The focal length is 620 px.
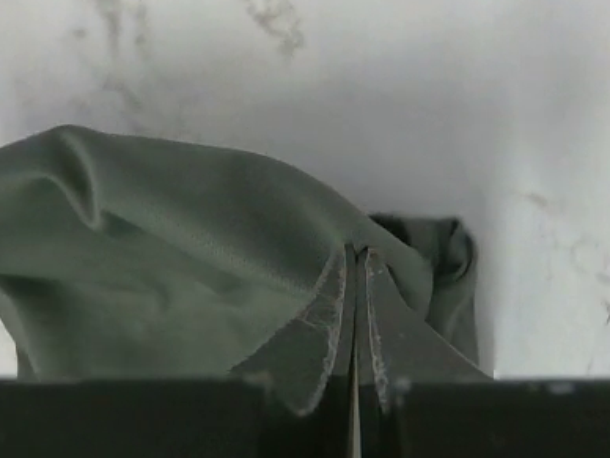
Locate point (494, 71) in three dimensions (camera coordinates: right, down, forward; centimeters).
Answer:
(6.3, -5.2, 19.5)

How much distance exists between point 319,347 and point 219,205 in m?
0.117

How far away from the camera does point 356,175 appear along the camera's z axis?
0.753 ft

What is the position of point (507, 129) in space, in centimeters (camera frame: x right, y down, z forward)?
(6.7, -3.3, 19.8)

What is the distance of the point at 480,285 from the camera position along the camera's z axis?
0.215 meters

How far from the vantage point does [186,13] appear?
25.2 centimetres

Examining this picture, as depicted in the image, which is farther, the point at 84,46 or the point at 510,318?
the point at 84,46

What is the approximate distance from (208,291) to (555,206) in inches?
5.54

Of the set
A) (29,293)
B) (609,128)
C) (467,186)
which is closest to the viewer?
(609,128)

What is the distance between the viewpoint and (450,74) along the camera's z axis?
0.203 metres

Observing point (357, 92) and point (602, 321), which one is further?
point (357, 92)

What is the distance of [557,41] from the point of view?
0.603 feet

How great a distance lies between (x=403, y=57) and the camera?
21.0 centimetres

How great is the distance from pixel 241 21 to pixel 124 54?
0.208 ft

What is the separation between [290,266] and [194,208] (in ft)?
0.119

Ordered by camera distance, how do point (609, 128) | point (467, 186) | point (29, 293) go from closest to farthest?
point (609, 128) → point (467, 186) → point (29, 293)

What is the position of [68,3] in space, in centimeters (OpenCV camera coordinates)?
(-10.7, -10.3, 28.3)

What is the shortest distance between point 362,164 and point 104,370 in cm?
14.8

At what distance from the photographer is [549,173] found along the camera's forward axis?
19.4 centimetres

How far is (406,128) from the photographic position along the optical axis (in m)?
0.216

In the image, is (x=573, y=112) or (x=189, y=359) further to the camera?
(x=189, y=359)

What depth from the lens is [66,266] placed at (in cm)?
25.1

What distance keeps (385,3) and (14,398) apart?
19.9 centimetres
